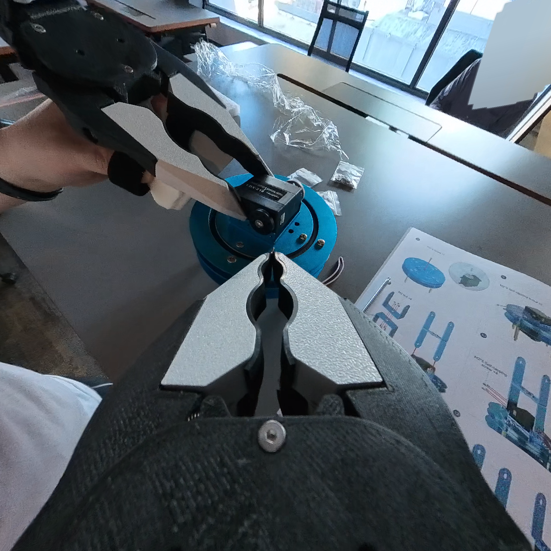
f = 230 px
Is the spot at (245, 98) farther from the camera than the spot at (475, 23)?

No.

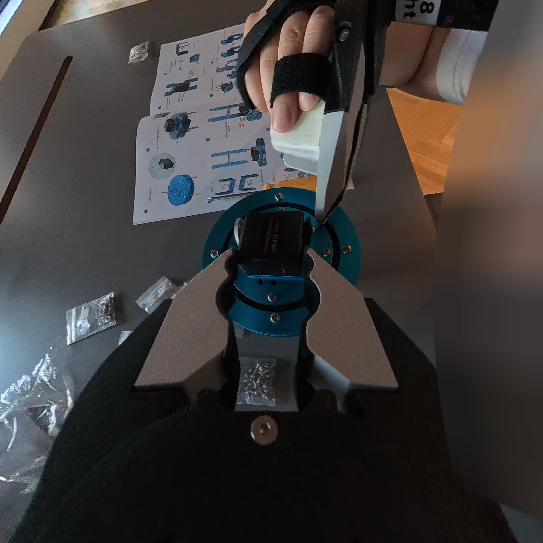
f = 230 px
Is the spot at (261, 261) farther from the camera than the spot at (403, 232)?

No.

